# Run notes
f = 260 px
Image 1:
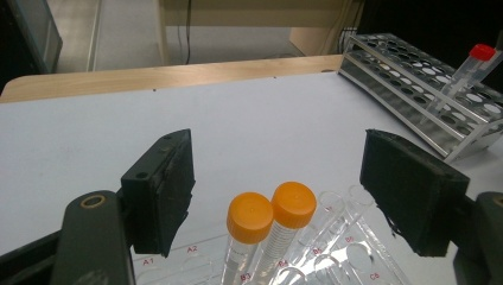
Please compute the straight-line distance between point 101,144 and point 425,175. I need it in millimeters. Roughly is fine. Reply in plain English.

It's about 307mm.

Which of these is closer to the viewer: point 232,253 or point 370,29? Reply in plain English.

Going with point 232,253.

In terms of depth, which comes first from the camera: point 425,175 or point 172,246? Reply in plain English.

That would be point 425,175.

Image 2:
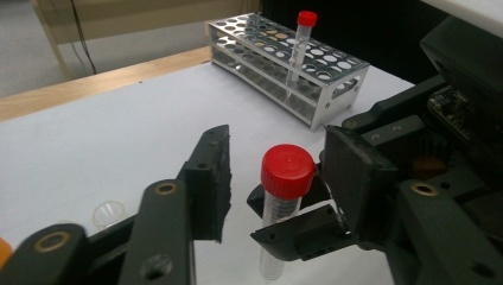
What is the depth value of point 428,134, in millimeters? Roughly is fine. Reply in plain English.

The depth is 117mm.

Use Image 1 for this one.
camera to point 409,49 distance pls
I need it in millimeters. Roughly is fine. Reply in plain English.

Around 434mm.

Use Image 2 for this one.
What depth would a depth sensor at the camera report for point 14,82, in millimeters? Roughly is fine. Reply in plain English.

About 1609mm from the camera.

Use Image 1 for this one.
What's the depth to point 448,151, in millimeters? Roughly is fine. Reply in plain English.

It's about 336mm away.

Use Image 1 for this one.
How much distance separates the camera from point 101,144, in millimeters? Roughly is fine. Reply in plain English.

Roughly 289mm.

